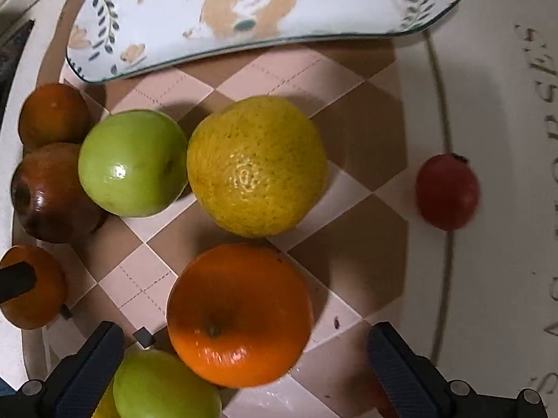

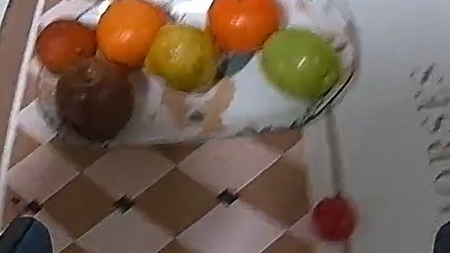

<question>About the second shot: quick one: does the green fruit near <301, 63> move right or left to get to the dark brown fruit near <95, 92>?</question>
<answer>Left.</answer>
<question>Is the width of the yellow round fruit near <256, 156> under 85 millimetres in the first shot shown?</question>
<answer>Yes.</answer>
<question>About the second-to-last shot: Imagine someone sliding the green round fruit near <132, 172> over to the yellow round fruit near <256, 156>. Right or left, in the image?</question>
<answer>Right.</answer>
